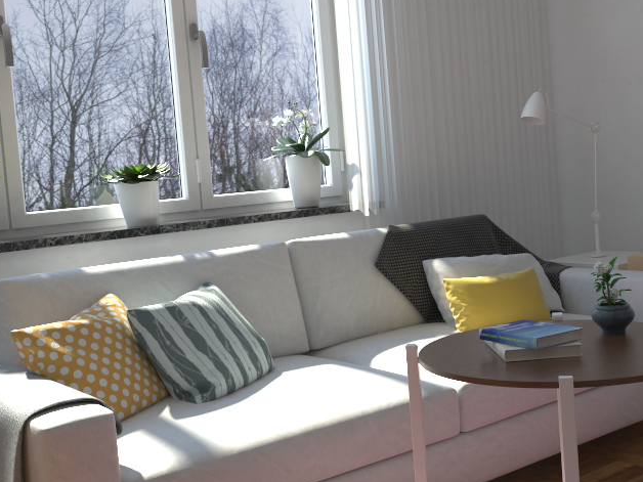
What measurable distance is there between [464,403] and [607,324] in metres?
0.76

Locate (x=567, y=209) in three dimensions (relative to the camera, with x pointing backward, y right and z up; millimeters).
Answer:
(-4620, 1265, 163)

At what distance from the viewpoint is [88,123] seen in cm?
344

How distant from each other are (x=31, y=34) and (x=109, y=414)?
1.79 meters

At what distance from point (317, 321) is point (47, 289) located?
3.19 ft

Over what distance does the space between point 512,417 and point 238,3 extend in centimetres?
206

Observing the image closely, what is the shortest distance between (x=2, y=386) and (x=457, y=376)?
1187 millimetres

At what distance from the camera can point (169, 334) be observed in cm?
262

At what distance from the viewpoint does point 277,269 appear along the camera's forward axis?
127 inches

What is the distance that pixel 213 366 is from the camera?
262 centimetres

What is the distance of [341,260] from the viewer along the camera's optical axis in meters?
3.37

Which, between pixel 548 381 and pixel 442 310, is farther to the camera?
pixel 442 310

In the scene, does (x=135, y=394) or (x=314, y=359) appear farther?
(x=314, y=359)

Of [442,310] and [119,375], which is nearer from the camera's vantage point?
[119,375]

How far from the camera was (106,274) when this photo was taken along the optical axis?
2.87 metres

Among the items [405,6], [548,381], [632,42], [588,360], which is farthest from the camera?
[632,42]

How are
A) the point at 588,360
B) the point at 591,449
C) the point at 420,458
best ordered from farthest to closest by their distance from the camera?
the point at 591,449 → the point at 420,458 → the point at 588,360

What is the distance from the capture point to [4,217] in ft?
10.6

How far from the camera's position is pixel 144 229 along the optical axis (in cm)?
327

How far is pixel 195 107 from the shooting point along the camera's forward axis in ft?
12.0

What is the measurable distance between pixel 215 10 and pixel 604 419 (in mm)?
2199

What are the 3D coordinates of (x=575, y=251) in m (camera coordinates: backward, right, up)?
(-4.61, 1.30, -0.05)

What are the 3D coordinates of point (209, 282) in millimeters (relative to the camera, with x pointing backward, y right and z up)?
(-3017, -369, -138)
